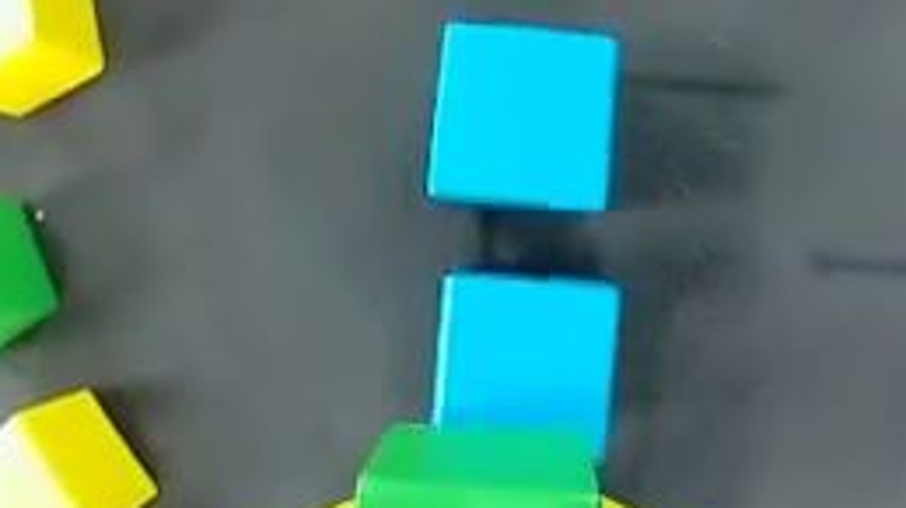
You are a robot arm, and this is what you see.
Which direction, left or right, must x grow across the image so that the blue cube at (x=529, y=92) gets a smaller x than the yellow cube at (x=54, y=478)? Left.
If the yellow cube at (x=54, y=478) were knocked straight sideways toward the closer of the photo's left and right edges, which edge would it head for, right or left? Left.
